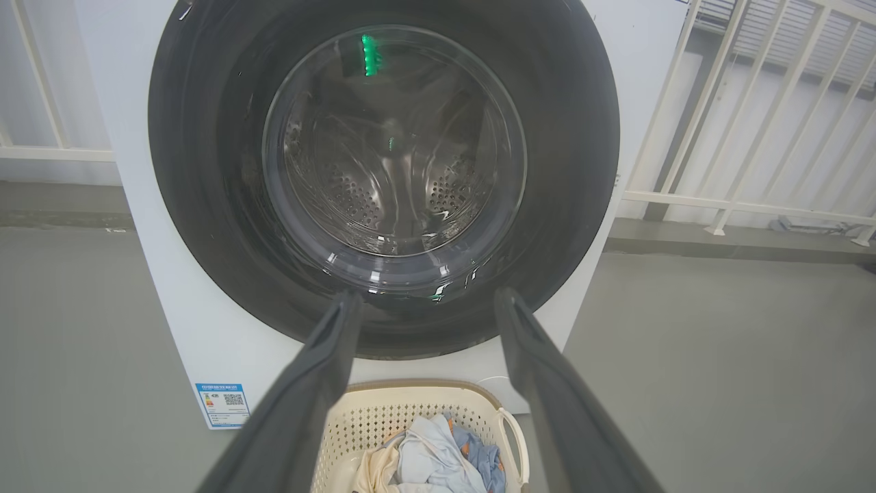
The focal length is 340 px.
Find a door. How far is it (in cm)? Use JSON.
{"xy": [205, 171], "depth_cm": 33.1}
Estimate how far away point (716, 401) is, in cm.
70.3
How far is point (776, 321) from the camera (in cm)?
98.8
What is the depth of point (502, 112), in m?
0.36
